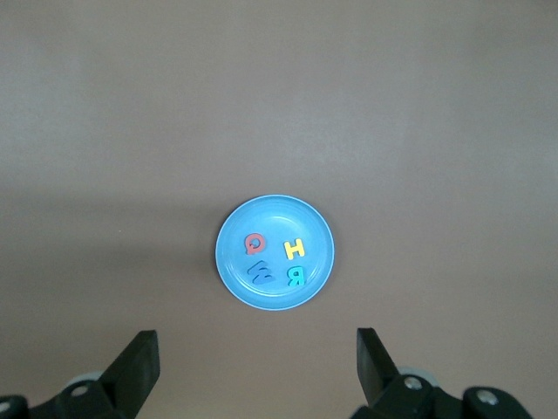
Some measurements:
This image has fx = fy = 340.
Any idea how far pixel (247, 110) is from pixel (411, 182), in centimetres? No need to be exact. 30
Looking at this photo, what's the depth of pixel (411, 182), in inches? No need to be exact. 23
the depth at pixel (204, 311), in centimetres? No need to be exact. 59
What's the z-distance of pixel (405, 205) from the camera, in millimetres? 582
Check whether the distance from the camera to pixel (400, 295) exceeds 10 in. yes
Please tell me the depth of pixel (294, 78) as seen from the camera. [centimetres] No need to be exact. 55
